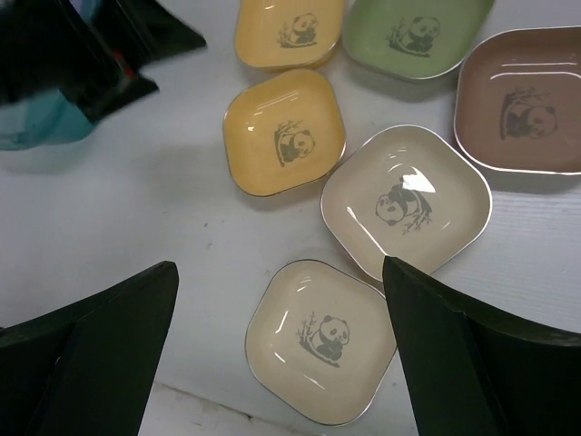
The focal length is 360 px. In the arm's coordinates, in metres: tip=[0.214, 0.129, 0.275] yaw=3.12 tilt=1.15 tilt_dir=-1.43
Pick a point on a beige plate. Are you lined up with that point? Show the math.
Beige plate: pixel (321, 340)
Spot straight below the gripper: (371, 293)
Error right in the image: about -0.056 m
Error up in the image: about -0.047 m
Image right, in the arm's axes = (cos(yaw), sin(yaw)) = (cos(3.12), sin(3.12)) = (-1.000, 0.022)
Image up, in the arm's axes = (-sin(yaw), cos(yaw)) = (-0.022, -1.000)
Move = error right * image right + error up * image up = -0.056 * (-1.000, 0.022) + (-0.047) * (-0.022, -1.000) = (0.057, 0.046) m
Goal = tip + move = (0.214, 0.129) + (0.057, 0.046) = (0.271, 0.175) m
Distance to move = sqrt(0.057^2 + 0.046^2) = 0.073 m
Lined up (within 0.02 m)? 0.073 >= 0.02, so no
